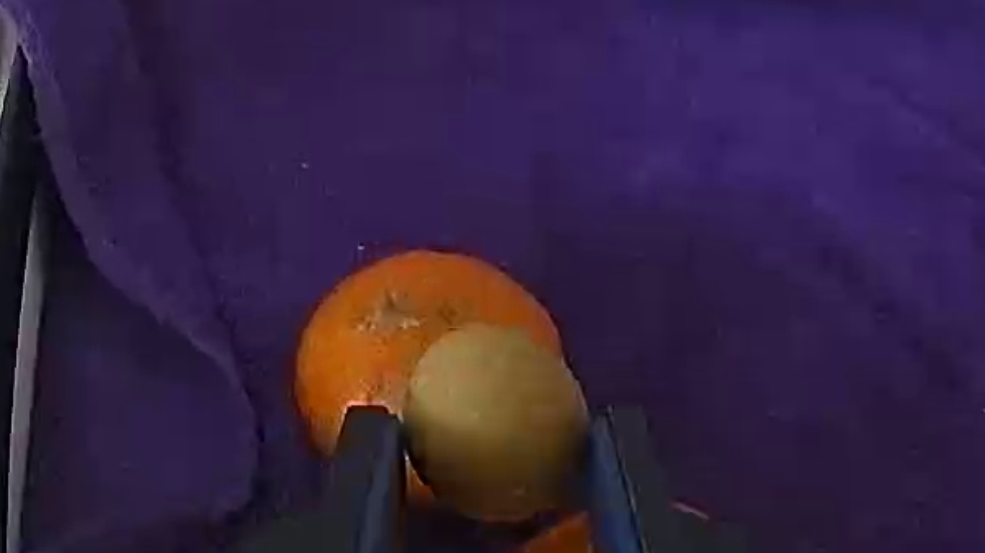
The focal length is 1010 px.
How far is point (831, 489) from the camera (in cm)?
18.1
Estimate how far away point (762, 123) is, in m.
0.247
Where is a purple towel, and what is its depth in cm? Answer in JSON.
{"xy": [815, 178], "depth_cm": 23.9}
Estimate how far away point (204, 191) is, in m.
0.188
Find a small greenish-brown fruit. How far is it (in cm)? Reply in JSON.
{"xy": [494, 415], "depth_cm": 12.7}
